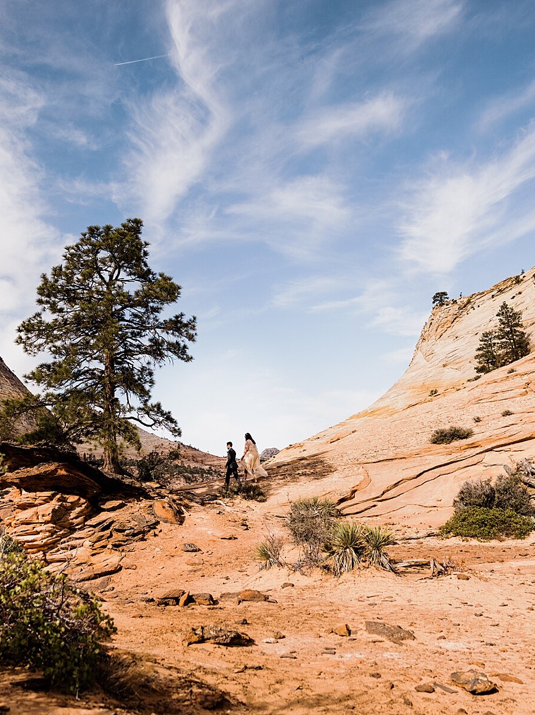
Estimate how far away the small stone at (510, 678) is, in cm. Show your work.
Endpoints: (493, 676), (520, 679)
Real size ≈ 32.2 cm
Size in the image = √((520 - 493)² + (679 - 676)²) = 27 px
Focal length ≈ 480 px
Depth = focal length · real size / size in the image = 480 · 32.2 / 27 = 572.4 cm
